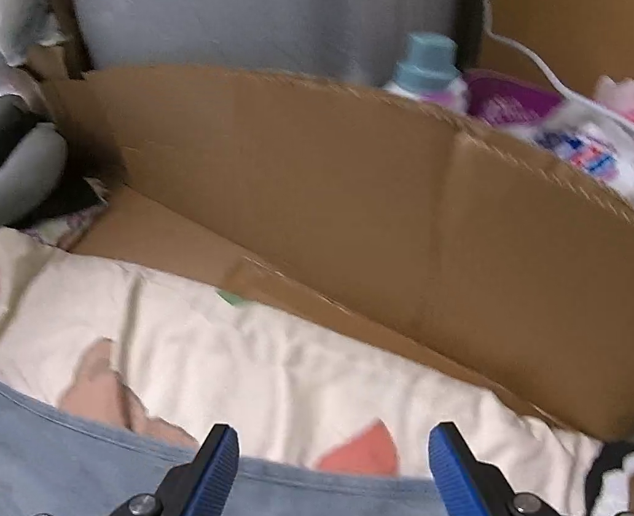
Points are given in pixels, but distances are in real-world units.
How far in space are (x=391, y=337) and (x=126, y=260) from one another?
34.1 centimetres

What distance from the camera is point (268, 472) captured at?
25.1cm

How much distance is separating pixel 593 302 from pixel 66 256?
1.947 ft

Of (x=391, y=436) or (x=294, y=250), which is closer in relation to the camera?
(x=391, y=436)

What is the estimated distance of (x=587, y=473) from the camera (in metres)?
0.222

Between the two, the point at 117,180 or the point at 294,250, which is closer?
the point at 294,250

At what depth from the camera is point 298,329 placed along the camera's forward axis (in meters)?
0.357

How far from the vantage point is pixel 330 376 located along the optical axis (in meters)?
0.323

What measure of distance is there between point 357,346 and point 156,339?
203mm

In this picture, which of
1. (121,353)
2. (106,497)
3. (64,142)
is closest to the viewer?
(106,497)

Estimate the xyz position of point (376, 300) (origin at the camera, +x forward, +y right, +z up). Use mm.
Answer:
(350, 56, -39)

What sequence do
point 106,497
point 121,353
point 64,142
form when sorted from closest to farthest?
point 106,497 < point 121,353 < point 64,142

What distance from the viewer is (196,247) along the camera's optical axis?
0.453m

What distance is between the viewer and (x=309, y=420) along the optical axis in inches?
11.65

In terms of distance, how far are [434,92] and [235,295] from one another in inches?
10.89

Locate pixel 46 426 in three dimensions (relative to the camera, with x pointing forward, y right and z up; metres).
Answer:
(0.269, -0.266, -0.146)

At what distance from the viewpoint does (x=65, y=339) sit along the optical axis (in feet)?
1.175

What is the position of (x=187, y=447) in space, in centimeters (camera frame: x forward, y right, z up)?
(27.6, -11.2, -15.5)

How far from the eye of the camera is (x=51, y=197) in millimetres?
504

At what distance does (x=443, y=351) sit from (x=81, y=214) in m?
0.539

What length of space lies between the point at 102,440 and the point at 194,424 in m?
0.088

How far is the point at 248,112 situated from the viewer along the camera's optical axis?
1.005 ft

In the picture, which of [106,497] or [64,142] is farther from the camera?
[64,142]
